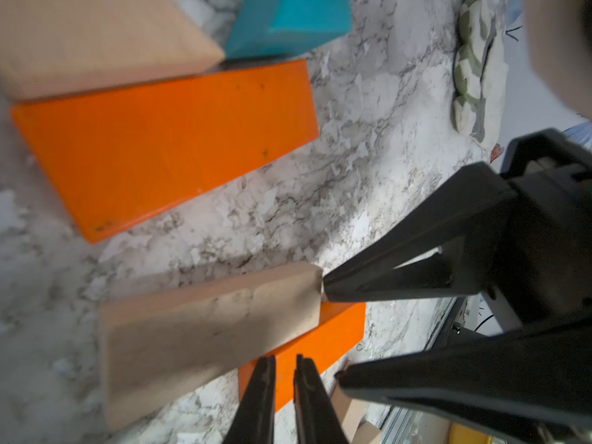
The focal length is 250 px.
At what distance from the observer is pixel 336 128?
13.9 cm

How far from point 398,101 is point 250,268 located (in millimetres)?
162

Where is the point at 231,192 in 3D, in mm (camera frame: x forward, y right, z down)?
(96, -25, -11)

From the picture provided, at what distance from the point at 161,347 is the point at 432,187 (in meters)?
0.28

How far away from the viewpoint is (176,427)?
9.1 centimetres

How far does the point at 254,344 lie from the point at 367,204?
12.0 centimetres

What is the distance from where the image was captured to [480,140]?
38.2 cm

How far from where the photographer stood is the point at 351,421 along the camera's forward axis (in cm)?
17.2

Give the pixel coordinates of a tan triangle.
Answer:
(89, 45)

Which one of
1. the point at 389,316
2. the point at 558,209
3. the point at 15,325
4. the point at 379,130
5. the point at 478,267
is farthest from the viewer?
the point at 389,316

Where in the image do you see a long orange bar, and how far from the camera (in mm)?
[167, 142], 64 mm

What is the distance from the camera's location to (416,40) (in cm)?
19.8

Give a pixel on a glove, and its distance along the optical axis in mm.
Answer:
[474,70], 295 mm

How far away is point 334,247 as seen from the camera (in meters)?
0.15

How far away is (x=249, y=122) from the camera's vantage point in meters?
0.08

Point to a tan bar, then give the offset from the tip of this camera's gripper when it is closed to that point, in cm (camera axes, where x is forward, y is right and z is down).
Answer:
(208, 337), offset (-1.7, -2.3, -1.8)

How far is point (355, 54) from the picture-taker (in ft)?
0.47

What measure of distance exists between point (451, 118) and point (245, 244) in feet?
0.96

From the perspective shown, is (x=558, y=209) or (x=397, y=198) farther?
(x=397, y=198)

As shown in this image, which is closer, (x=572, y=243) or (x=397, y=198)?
(x=572, y=243)

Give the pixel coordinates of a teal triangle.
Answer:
(286,23)

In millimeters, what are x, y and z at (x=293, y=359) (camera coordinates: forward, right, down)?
(108, -1, 56)
